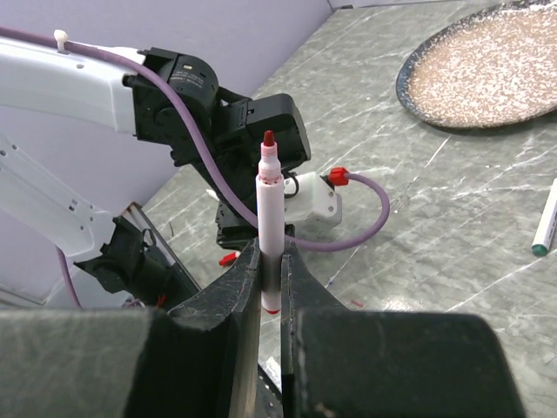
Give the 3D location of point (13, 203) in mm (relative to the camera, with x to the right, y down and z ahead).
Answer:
(-299, -4, 372)

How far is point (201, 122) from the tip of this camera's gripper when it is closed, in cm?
18.4

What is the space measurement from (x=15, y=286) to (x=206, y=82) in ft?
2.264

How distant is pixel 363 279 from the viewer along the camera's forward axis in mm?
408

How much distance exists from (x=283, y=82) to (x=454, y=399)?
2.697 ft

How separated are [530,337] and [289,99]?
0.999 ft

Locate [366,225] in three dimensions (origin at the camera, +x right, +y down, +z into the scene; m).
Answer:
(0.107, 0.024, 0.449)

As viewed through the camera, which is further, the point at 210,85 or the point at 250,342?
the point at 210,85

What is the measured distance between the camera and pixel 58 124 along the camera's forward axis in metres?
0.650

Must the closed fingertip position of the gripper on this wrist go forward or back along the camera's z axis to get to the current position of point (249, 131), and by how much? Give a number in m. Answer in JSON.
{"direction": "forward", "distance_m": 0.167}

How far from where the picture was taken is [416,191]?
0.444 metres

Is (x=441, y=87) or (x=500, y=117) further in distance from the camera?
(x=441, y=87)

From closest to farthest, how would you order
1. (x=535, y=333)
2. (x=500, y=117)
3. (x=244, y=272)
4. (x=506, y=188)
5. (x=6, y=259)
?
1. (x=244, y=272)
2. (x=535, y=333)
3. (x=506, y=188)
4. (x=500, y=117)
5. (x=6, y=259)

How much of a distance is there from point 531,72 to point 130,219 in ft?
2.522

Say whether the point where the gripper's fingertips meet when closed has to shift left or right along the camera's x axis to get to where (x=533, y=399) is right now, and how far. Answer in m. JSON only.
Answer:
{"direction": "right", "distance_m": 0.207}

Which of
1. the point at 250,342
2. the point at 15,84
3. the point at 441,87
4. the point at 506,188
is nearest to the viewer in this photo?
the point at 250,342

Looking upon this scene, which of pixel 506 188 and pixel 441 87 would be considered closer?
pixel 506 188

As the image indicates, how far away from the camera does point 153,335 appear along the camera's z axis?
3.3 centimetres

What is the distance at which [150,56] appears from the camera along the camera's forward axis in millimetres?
297

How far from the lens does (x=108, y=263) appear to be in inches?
18.22

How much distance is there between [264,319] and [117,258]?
0.432 meters

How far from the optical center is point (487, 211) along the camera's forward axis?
1.255 feet

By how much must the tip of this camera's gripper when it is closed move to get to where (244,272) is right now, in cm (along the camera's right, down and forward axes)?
(-0.7, 0.1, -4.4)

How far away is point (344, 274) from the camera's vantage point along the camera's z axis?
424 millimetres

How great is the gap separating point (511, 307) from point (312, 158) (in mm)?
359

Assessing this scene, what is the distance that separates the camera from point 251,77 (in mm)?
846

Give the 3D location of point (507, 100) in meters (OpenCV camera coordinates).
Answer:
(0.294, -0.141, 0.446)
